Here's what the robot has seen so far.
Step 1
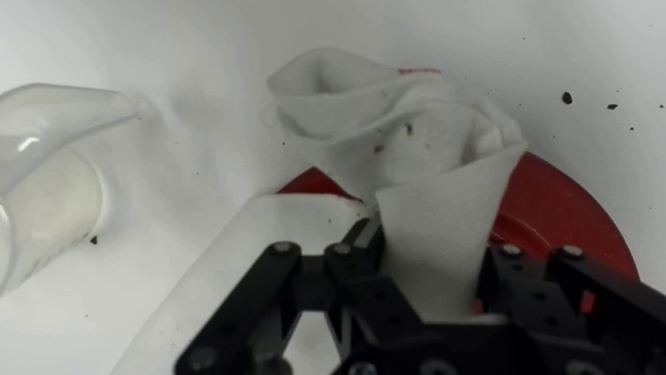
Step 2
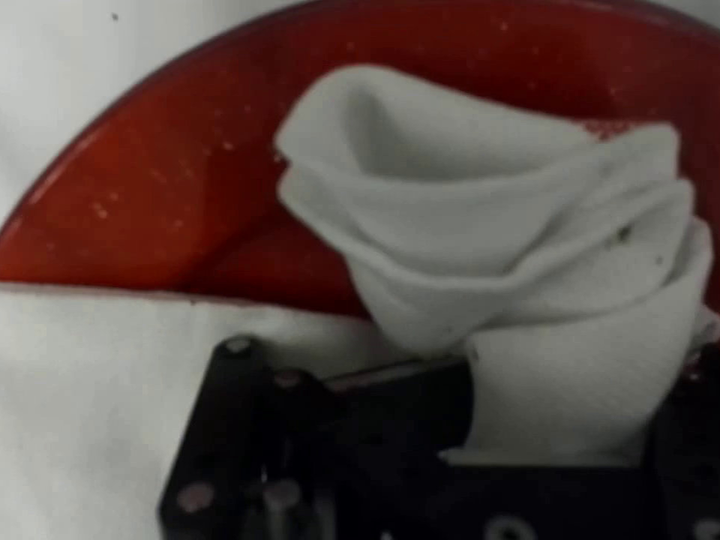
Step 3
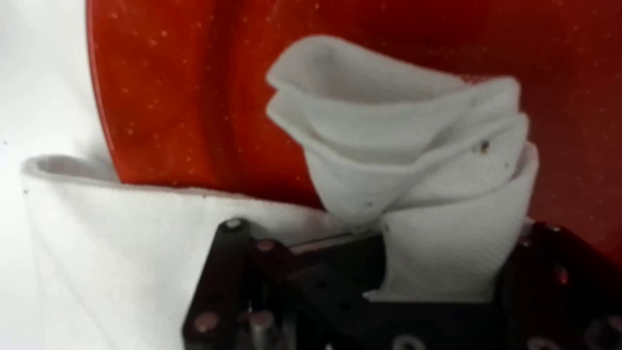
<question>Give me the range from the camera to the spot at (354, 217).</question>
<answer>135 mm</answer>
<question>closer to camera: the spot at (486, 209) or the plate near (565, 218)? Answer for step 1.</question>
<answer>The spot at (486, 209)</answer>
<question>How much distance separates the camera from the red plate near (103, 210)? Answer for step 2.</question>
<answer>120 mm</answer>
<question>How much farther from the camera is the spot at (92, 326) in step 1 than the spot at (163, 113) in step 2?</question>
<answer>135 mm</answer>
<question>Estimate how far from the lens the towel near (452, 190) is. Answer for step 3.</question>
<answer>118 mm</answer>
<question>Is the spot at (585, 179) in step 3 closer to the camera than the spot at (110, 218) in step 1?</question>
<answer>Yes</answer>
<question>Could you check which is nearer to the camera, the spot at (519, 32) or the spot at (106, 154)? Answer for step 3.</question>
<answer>The spot at (519, 32)</answer>
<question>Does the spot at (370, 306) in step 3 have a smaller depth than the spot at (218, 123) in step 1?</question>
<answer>Yes</answer>
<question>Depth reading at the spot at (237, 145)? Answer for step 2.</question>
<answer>116 mm</answer>
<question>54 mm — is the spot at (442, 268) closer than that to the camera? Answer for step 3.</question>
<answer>No</answer>
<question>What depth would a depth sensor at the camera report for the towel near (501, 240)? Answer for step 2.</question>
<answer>120 mm</answer>
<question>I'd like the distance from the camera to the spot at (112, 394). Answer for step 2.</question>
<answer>136 mm</answer>
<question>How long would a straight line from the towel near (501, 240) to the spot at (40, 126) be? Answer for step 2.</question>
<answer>122 mm</answer>
